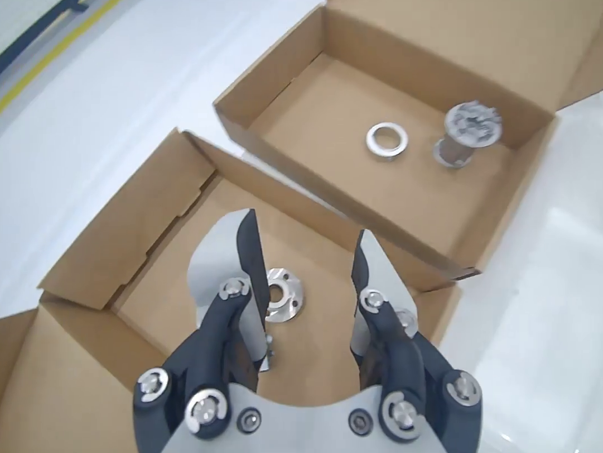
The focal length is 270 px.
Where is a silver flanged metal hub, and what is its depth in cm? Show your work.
Location: (284, 296)
Edges: (283, 322), (286, 269)
Apparent size = sqrt((286 - 283)**2 + (322 - 269)**2) = 53 px
Real size ~ 5.5 cm
Distance from the camera = focal length * real size / apparent size = 270 * 5.5 / 53 = 28.0 cm
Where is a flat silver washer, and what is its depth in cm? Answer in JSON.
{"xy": [386, 141], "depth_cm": 34.0}
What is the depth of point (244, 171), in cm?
29.7
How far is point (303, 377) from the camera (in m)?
0.268
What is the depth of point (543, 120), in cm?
27.8
